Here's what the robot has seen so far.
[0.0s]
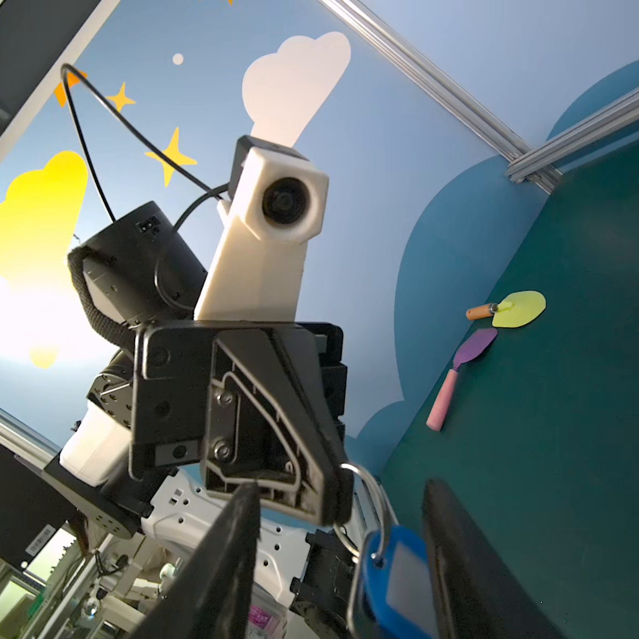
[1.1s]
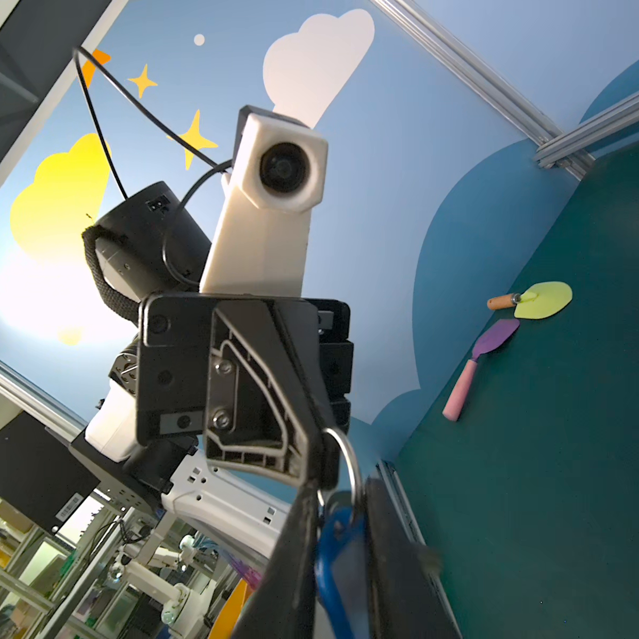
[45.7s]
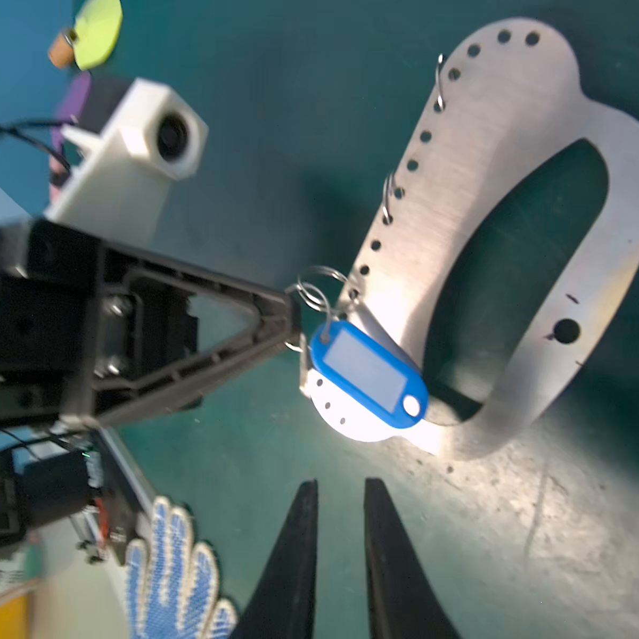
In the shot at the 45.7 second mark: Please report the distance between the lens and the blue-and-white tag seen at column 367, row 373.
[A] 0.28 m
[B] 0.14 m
B
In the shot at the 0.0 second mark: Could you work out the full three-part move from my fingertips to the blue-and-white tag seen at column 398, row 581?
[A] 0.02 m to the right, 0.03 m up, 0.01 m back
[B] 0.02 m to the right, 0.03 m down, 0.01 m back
B
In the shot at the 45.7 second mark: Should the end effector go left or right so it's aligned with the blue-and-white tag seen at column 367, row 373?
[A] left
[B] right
B
